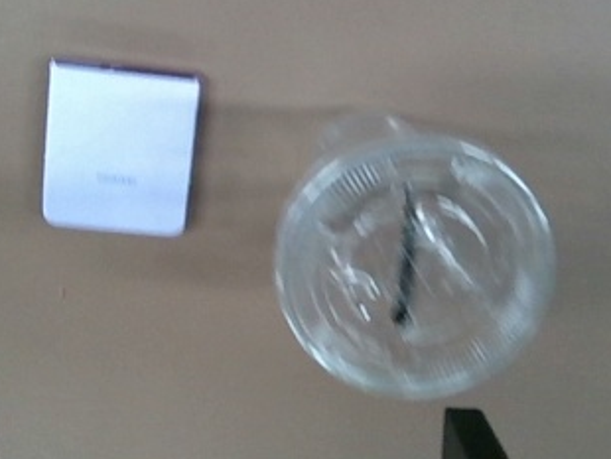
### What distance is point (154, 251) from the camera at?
42 centimetres from the camera.

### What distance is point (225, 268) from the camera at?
43 centimetres from the camera.

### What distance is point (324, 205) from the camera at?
27 centimetres from the camera.

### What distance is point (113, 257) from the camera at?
42 centimetres from the camera.

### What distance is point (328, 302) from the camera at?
28 centimetres from the camera.

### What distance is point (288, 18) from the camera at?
38 centimetres from the camera.

